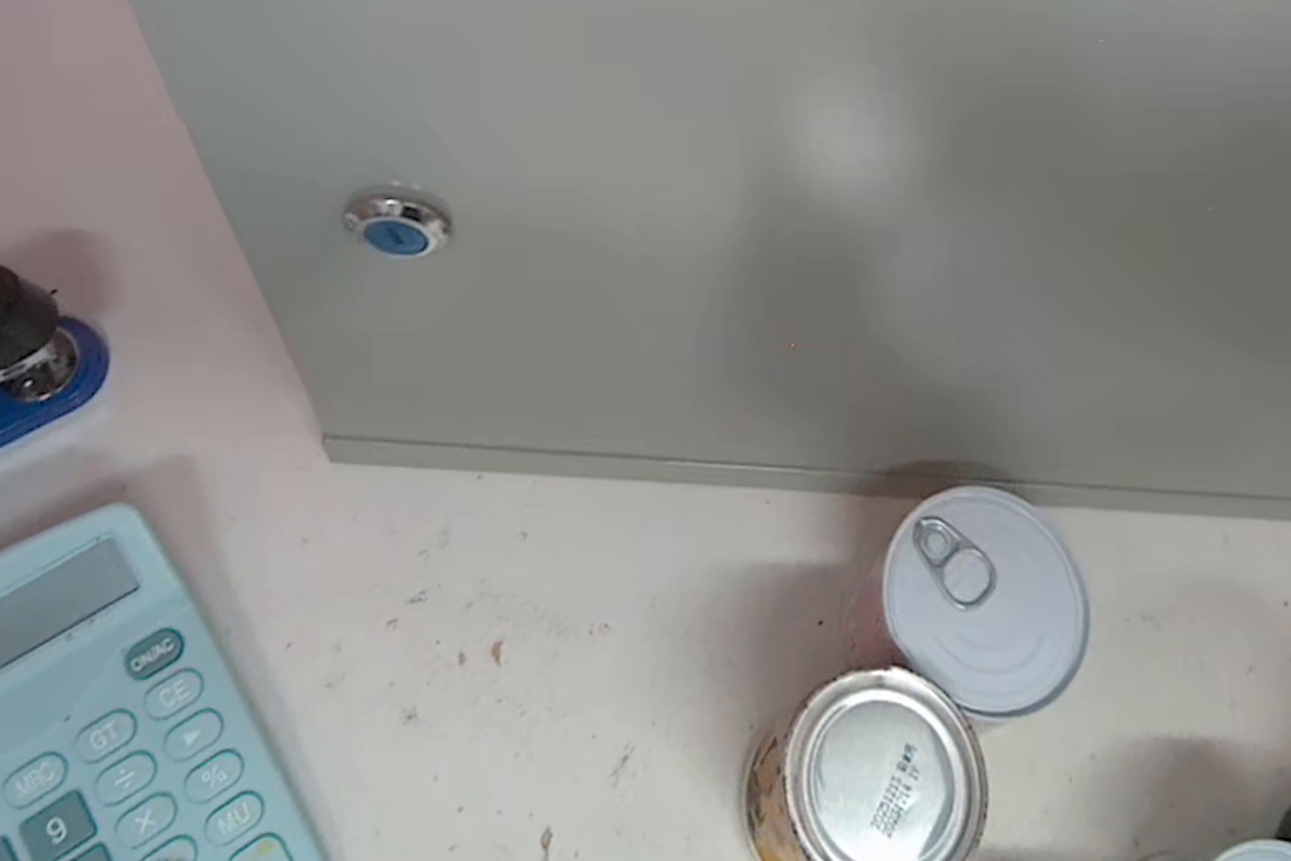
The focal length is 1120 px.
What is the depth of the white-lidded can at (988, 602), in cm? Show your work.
Physical size ≈ 7.6 cm
Edges: (886, 547), (1084, 654)
Size in pixels = √((1084 − 886)² + (654 − 547)²) = 225 px
Distance from the camera = focal length × physical size / size in pixels = 1120 × 7.6 / 225 = 37.8 cm
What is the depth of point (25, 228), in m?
0.446
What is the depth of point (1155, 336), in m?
0.338
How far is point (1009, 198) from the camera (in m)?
0.273
